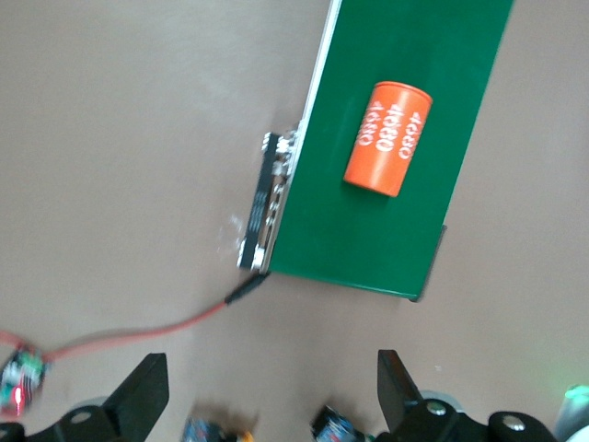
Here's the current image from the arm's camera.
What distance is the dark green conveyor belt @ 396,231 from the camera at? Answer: Approximately 327 mm.
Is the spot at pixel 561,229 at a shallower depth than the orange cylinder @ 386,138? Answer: Nope.
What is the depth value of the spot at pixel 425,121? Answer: Approximately 311 mm.
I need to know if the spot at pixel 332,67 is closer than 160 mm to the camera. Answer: Nope.
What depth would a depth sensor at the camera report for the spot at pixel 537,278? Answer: Approximately 444 mm.
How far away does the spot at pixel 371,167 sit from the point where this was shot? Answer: Approximately 286 mm.
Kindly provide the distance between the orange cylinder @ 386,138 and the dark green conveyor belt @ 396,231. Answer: Approximately 90 mm.
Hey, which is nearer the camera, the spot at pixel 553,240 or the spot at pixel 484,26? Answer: The spot at pixel 484,26.
